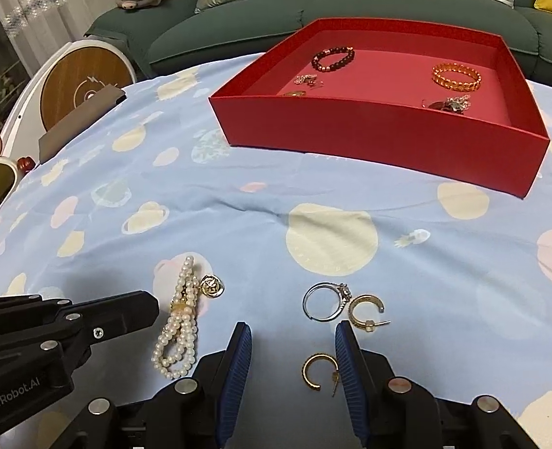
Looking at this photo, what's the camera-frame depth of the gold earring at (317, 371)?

12.1 cm

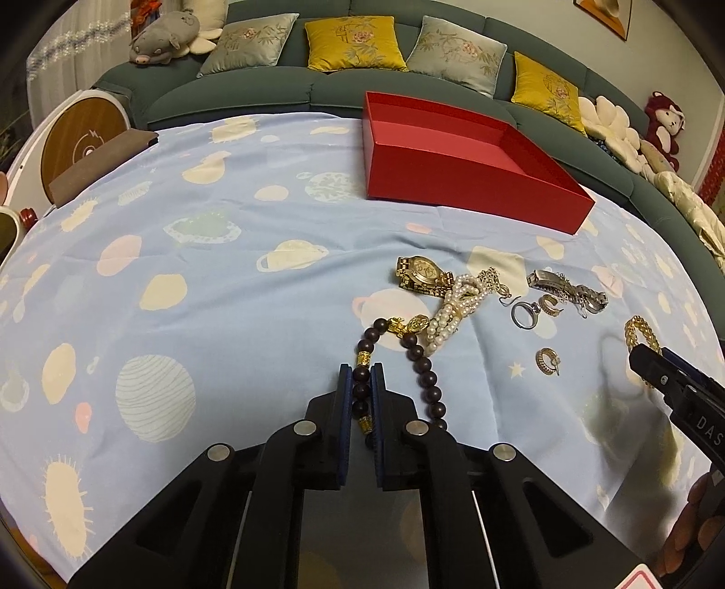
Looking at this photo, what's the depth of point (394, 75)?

77.7 cm

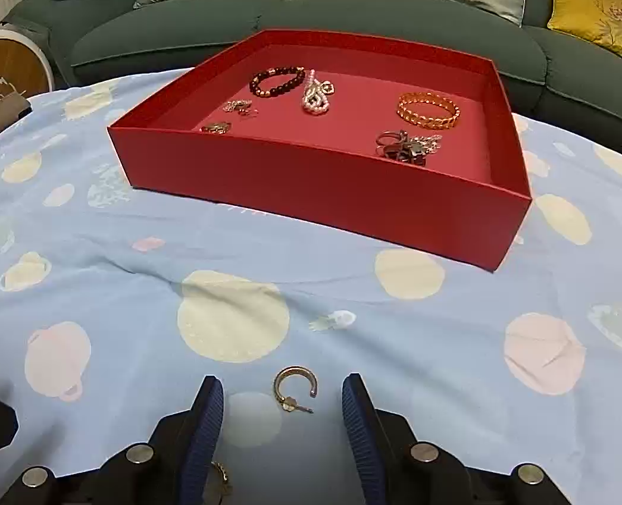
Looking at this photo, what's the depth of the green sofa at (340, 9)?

75.9 cm

